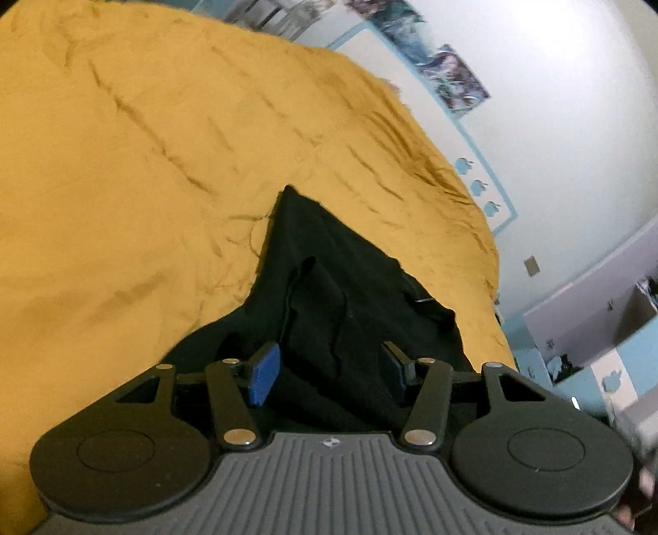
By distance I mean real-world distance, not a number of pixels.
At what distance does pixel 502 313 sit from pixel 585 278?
790mm

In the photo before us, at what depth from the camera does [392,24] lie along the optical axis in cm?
144.8

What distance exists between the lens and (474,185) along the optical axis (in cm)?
181.1

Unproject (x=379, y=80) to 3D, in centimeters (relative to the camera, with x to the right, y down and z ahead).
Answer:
(26.1, -100.4, 140.7)

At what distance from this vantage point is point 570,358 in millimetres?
1681

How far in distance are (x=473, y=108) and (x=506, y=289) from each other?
1.329m

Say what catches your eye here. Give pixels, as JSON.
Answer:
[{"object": "mustard-yellow bedspread", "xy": [143, 164]}, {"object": "black garment", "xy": [337, 288]}]

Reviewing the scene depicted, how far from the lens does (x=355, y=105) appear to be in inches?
48.94

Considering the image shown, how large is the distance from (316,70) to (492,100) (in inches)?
48.53

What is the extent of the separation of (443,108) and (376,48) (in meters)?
0.572

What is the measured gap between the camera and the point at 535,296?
199.8 centimetres

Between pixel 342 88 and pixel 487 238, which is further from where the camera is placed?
pixel 487 238

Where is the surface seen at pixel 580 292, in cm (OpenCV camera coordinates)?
(161.5, 16.1, 148.5)

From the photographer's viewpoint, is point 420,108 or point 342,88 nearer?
point 342,88

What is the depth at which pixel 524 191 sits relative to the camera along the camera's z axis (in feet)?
5.719

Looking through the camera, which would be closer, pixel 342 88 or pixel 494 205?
pixel 342 88

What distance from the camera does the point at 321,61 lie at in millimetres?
1182

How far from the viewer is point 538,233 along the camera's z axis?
5.973 ft
